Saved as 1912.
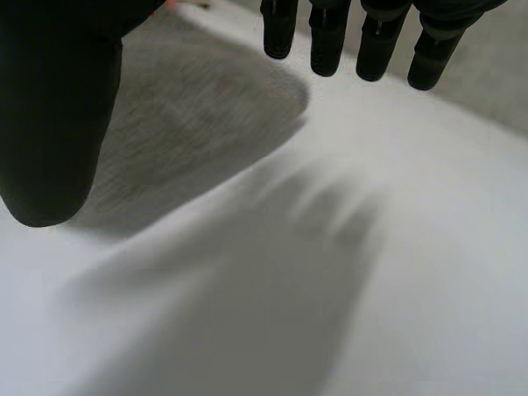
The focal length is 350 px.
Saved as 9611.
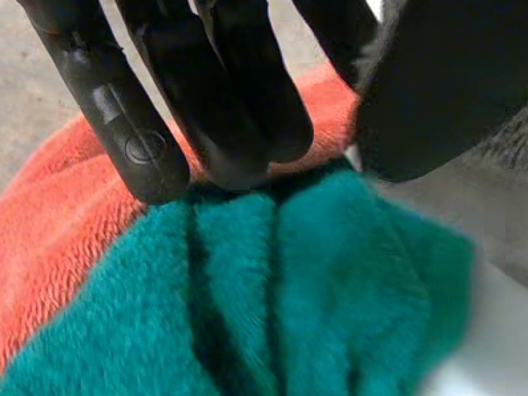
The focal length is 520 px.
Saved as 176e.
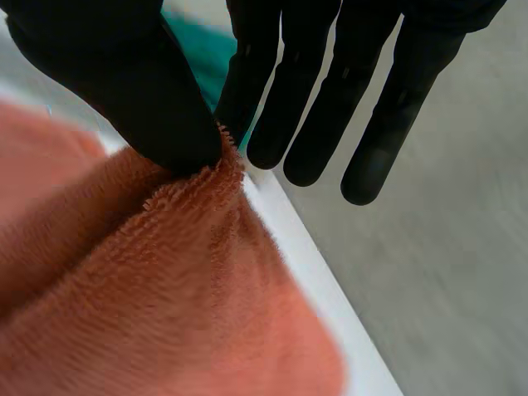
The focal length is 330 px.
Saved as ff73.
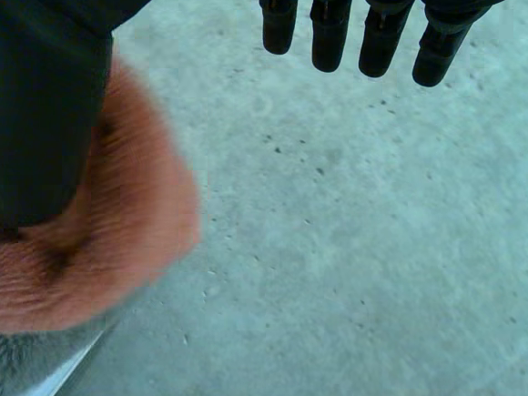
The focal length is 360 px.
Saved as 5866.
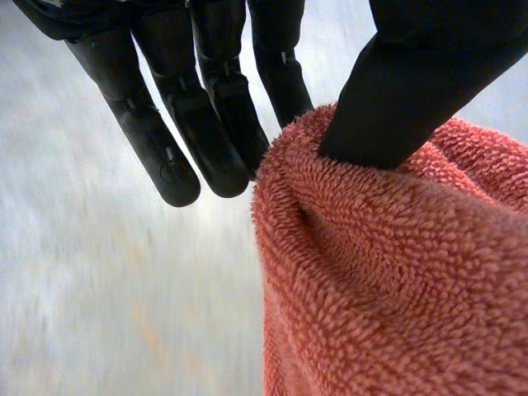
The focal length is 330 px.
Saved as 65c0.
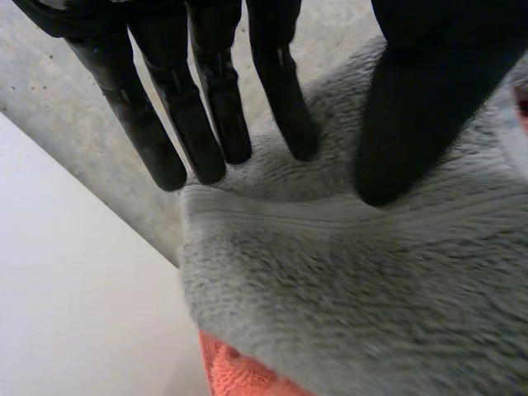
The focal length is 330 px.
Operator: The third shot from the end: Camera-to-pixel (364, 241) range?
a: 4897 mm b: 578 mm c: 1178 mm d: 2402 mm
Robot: b: 578 mm
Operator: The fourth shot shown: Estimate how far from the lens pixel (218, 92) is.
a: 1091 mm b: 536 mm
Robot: b: 536 mm
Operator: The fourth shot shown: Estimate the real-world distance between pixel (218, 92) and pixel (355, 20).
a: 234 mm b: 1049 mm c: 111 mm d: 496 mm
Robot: a: 234 mm
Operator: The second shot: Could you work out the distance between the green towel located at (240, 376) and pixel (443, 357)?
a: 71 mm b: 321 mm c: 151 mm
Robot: a: 71 mm
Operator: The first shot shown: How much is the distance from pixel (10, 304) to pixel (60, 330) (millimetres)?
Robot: 24 mm
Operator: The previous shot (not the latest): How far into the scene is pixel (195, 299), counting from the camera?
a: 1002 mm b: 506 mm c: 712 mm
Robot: b: 506 mm
